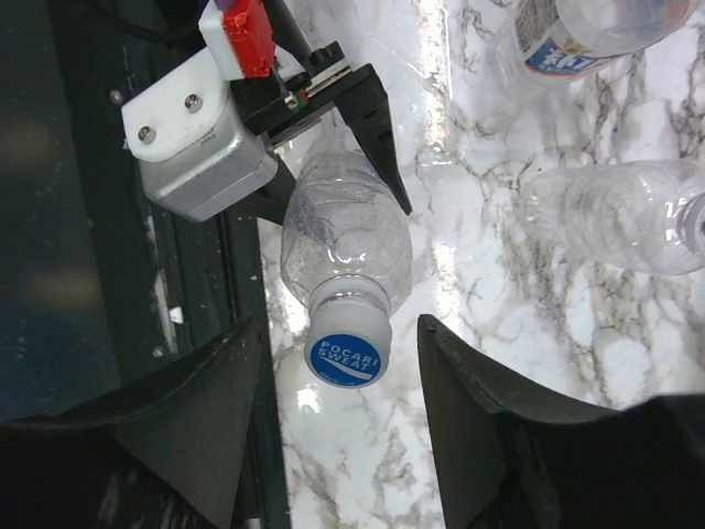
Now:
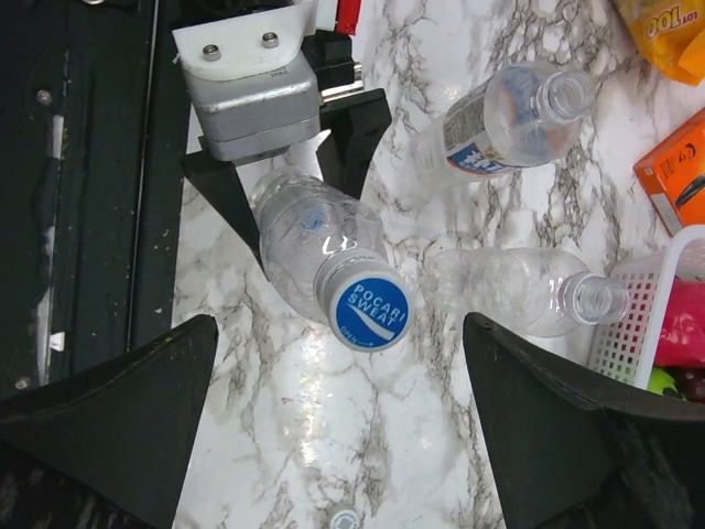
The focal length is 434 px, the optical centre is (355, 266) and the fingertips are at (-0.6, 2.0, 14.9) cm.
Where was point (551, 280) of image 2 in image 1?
[668, 203]
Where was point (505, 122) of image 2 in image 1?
[583, 2]
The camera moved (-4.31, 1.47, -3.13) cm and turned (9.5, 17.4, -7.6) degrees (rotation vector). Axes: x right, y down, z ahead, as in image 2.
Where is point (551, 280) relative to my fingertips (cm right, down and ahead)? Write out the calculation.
Same point in image 1: (668, 203)
Lens distortion: small
Without the rotation = (668, 203) rotated by (-9.5, -17.4, 7.6) degrees = (499, 307)
Disparity in x = 499 − 551 = -52 px
Pixels from centre = 499 − 355 = 144 px
Depth = (focal length × move right − pixels from centre × move ahead) / disparity = (434 × (-4.31) − 144 × (-3.13)) / (-52) = (-1870.54 − (-450.72)) / (-52) = -1419.82 / (-52) = 27.3 cm
Right of the camera = (x − centre x) × depth / focal length = (551 − 355) × 27.3 / 434 = 12.3 cm
Down from the camera = (y − centre y) × depth / focal length = (280 − 266) × 27.3 / 434 = 0.9 cm
From the fingertips = (right, down, depth) − fingertips = (12.3, 0.9, 27.3) − (-0.6, 2.0, 14.9) = (12.9, -1.1, 12.4) cm
Between the fingers? no
